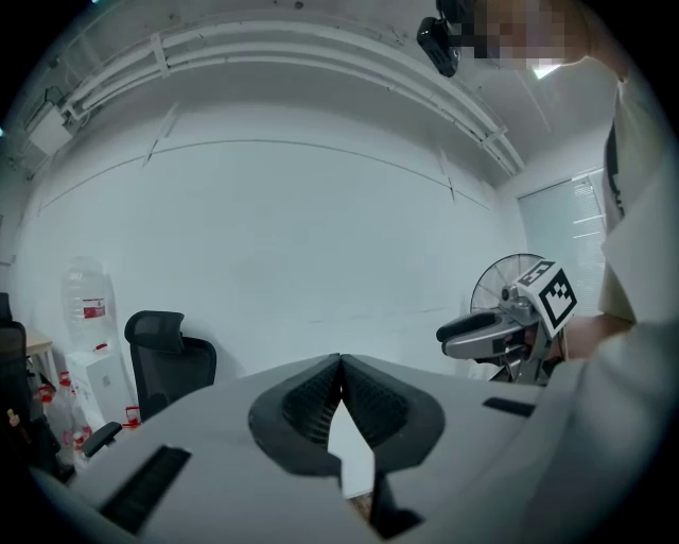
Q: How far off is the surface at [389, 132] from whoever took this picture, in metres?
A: Around 1.118 metres.
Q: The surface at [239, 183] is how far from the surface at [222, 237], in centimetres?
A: Roughly 32.8 centimetres.
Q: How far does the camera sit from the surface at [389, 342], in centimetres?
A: It's about 90.8 centimetres away.
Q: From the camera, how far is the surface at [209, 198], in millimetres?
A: Roughly 693 millimetres.
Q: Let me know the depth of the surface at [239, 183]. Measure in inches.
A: Approximately 29.4 inches.
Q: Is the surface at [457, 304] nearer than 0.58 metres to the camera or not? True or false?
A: false
